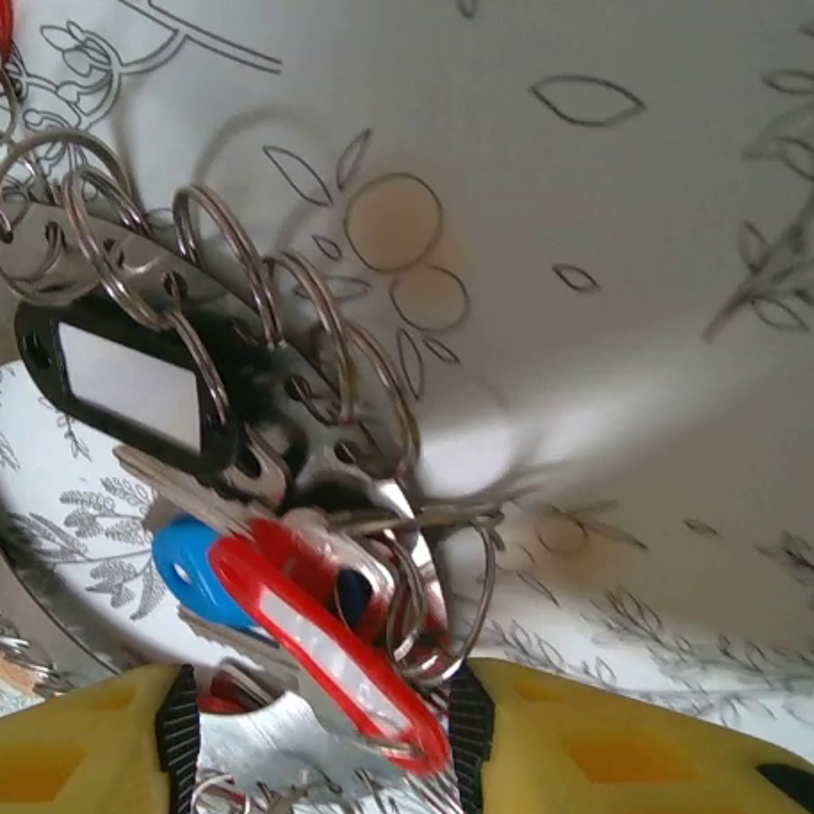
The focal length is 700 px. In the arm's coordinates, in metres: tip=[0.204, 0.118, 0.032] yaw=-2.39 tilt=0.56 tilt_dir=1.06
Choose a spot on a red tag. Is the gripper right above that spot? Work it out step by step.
Red tag: at (328, 651)
Spot straight below the gripper: (358, 639)
Offset right in the picture: about -0.004 m
Offset up in the picture: about -0.003 m
Picture right, in the arm's axes = (cos(yaw), sin(yaw)) = (cos(-2.39), sin(-2.39)) = (-0.731, -0.683)
Picture up, in the arm's axes = (-sin(yaw), cos(yaw)) = (0.683, -0.731)
Move = offset right * picture right + offset up * picture up = -0.004 * (-0.731, -0.683) + (-0.003) * (0.683, -0.731) = (0.001, 0.005) m
New position = tip + move = (0.204, 0.118) + (0.001, 0.005) = (0.205, 0.123) m
Distance to move = sqrt(0.001^2 + 0.005^2) = 0.005 m
Lined up (within 0.02 m)? 0.005 < 0.02, so yes
